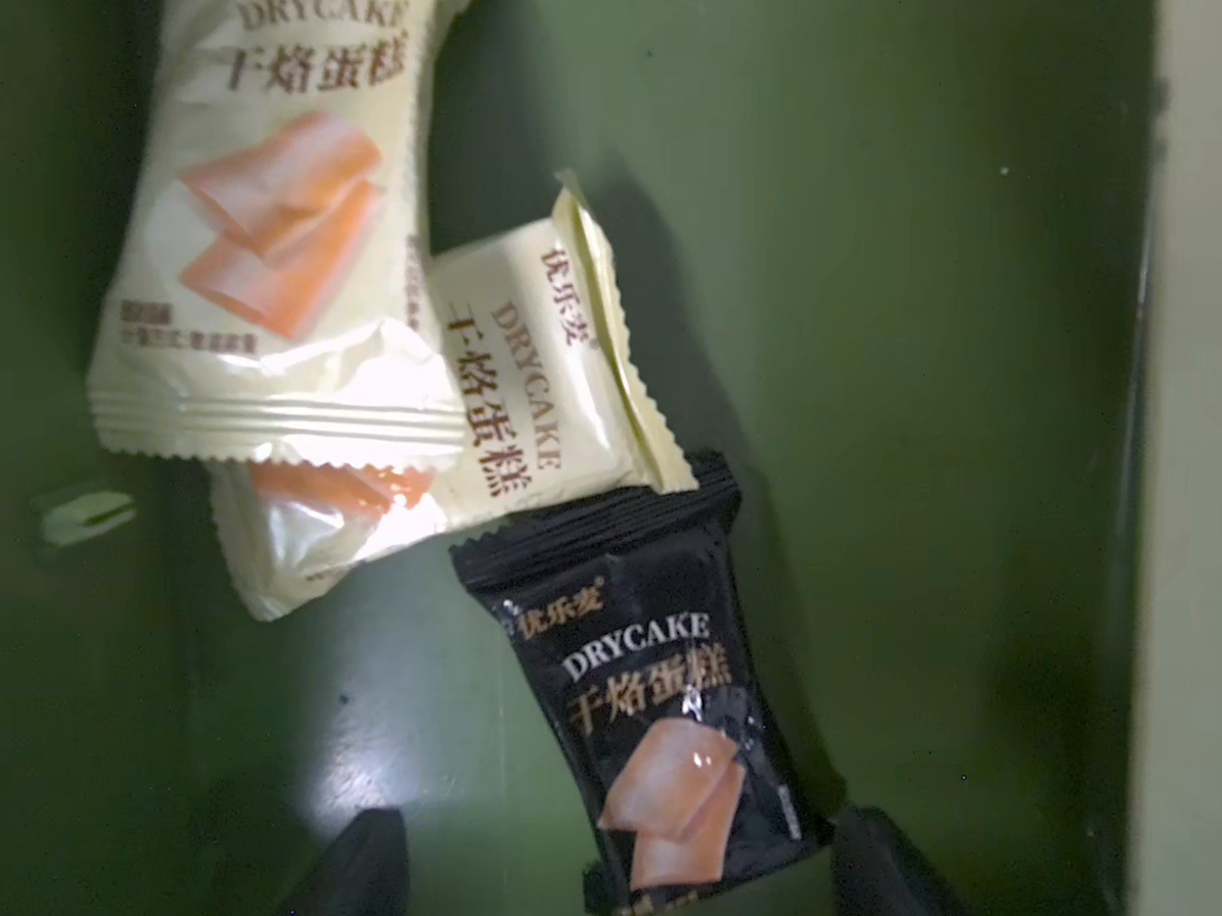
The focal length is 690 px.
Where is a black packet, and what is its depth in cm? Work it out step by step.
Location: (603, 581)
Edge pixels: (586, 500), (726, 889)
Size in the image = √((726 - 586)² + (889 - 500)²) = 413 px
True size ≈ 6.8 cm
Depth = focal length · true size / size in the image = 690 · 6.8 / 413 = 11.4 cm
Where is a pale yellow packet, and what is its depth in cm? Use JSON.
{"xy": [269, 342], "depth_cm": 9.8}
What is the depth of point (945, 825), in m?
0.142
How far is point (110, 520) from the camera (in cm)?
10.4
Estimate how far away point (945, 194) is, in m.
0.133
